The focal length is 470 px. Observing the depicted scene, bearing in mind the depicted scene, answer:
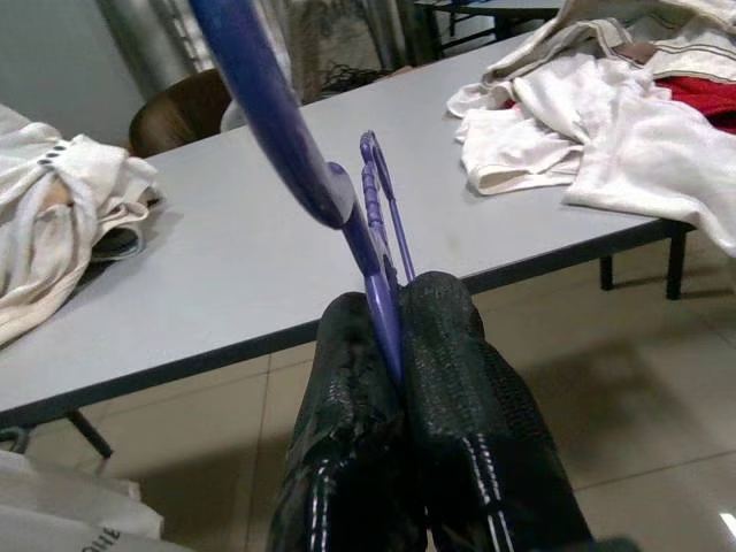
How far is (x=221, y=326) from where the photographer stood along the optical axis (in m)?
0.32

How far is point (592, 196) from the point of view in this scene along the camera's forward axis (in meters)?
0.31

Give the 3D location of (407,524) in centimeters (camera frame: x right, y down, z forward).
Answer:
(0.5, 3.3, 6.0)

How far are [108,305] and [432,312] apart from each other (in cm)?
39.0

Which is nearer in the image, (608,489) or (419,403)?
(419,403)

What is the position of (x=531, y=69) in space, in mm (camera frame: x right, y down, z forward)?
(182, -228, 522)

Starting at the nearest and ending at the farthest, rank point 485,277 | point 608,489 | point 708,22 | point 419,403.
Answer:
point 419,403 < point 485,277 < point 708,22 < point 608,489

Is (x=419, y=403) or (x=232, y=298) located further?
(x=232, y=298)

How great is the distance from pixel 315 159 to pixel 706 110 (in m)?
0.39

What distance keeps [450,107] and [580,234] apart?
0.33 meters

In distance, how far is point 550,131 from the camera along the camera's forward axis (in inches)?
16.45

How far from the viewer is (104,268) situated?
0.46m

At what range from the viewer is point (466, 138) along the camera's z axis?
0.47 meters

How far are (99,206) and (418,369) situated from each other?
1.550ft

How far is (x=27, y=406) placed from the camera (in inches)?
12.17

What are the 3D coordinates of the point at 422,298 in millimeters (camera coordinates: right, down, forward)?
(9, 5, 79)

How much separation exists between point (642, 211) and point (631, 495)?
771 mm

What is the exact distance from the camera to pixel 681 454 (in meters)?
0.87

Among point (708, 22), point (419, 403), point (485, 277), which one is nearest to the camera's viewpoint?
point (419, 403)

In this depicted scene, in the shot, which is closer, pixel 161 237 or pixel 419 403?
pixel 419 403

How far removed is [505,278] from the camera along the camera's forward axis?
291 mm

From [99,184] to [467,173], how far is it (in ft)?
1.16

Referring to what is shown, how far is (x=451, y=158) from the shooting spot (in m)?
0.45
